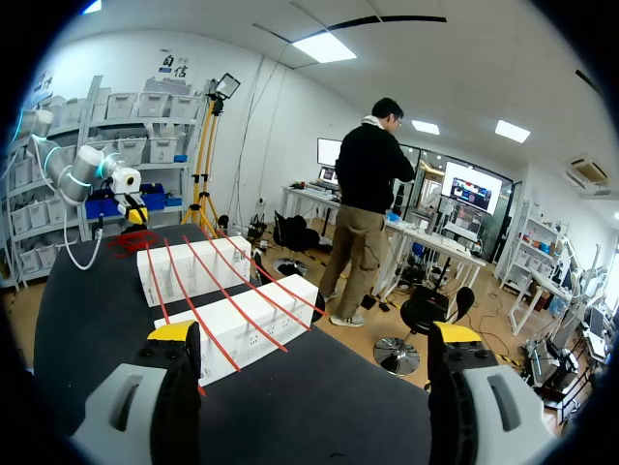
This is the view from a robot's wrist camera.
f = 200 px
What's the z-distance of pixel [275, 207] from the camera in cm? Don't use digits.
three hundred thirty-two centimetres
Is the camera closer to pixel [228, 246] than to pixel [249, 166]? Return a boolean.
true
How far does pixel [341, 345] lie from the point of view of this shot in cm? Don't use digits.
thirty-seven centimetres
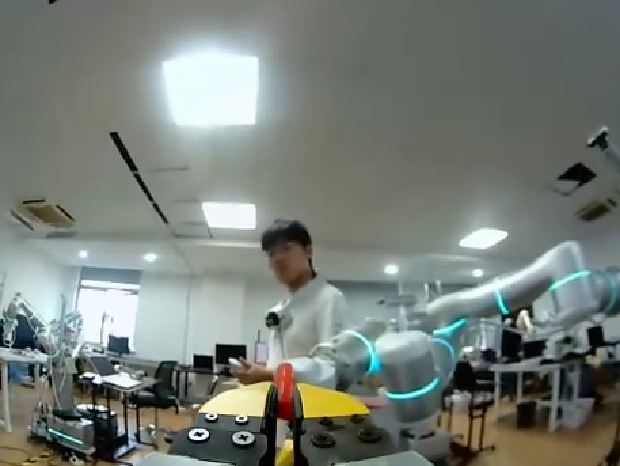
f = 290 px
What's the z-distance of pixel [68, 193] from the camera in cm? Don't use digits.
two hundred forty-two centimetres
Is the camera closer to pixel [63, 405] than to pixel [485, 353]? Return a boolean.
true
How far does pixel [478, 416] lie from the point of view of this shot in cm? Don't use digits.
one hundred ninety-one centimetres
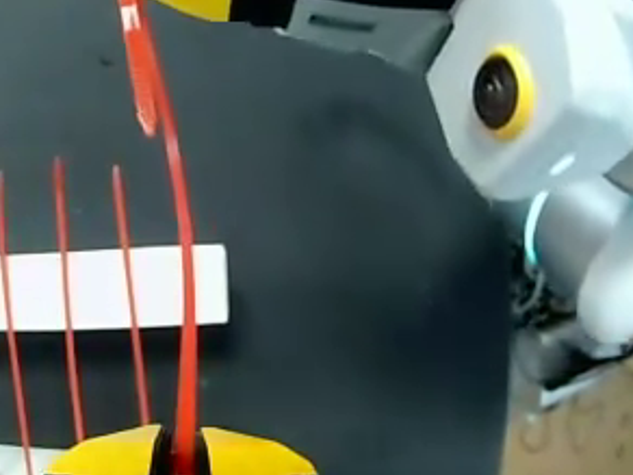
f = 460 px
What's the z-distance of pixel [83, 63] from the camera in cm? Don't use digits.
forty-two centimetres
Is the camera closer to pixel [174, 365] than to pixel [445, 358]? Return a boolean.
true
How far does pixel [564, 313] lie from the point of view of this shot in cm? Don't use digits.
one hundred twenty-nine centimetres
